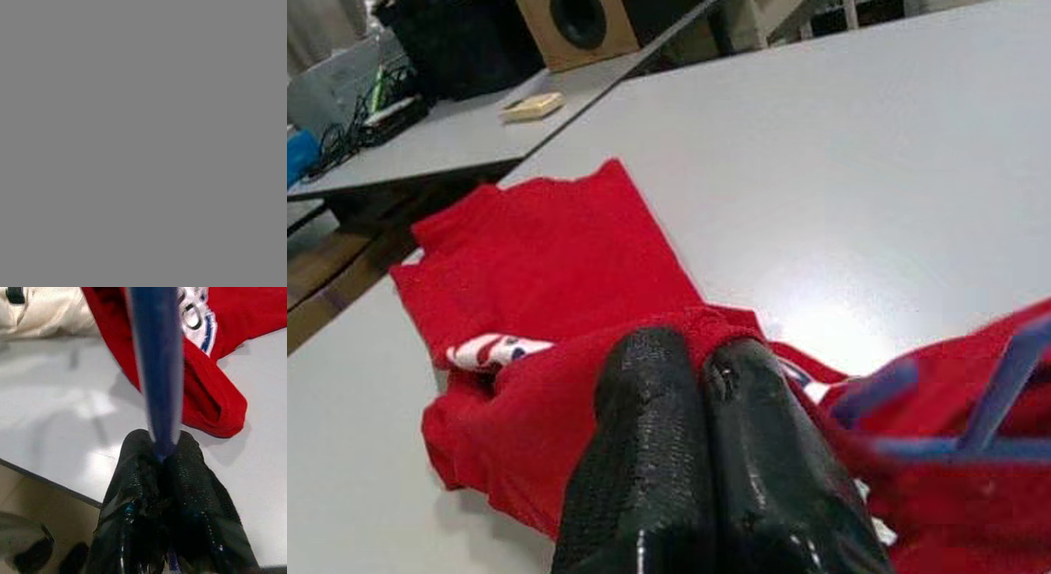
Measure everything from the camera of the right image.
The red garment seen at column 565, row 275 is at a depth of 42 centimeters.
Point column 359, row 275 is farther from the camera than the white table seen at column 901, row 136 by 65 centimeters.
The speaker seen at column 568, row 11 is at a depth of 93 centimeters.
